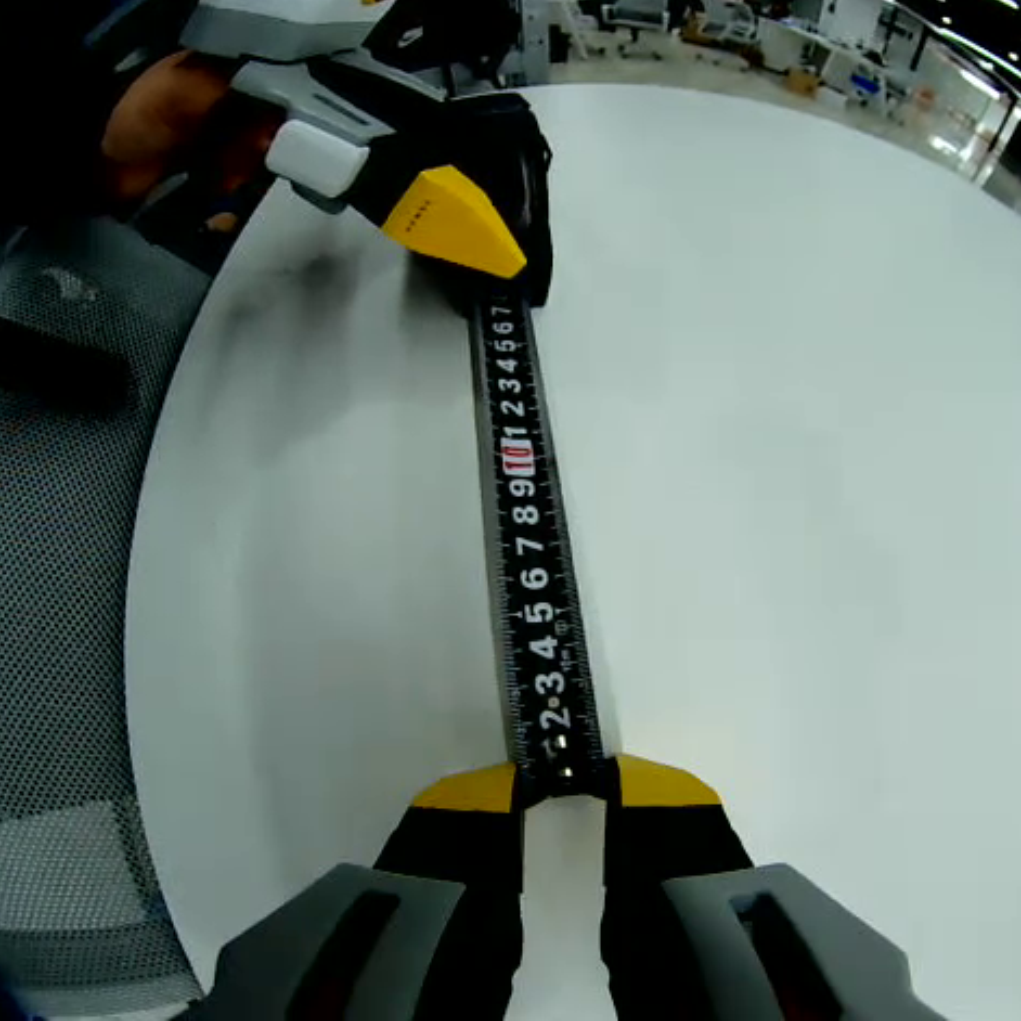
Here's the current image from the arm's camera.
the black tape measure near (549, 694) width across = 21 mm
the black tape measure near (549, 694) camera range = 111 mm
